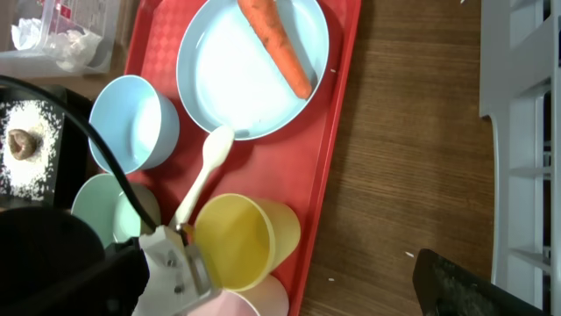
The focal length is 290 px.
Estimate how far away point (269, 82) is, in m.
0.317
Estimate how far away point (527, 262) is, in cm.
17.3
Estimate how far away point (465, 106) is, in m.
0.251
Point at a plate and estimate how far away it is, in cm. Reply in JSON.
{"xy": [237, 95], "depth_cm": 33.1}
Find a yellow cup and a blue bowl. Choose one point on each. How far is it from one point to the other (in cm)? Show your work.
Yellow cup: at (246, 233), depth ≈ 26.7 cm
Blue bowl: at (133, 118), depth ≈ 38.2 cm
Difference in the image plane ≈ 20.7 cm
Depth difference = 38.2 - 26.7 = 11.5 cm
Straight-line distance = √(difference in the image plane² + depth difference²) = √(20.7² + 11.5²) = 23.7 cm
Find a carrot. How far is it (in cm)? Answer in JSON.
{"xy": [269, 34], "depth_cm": 29.0}
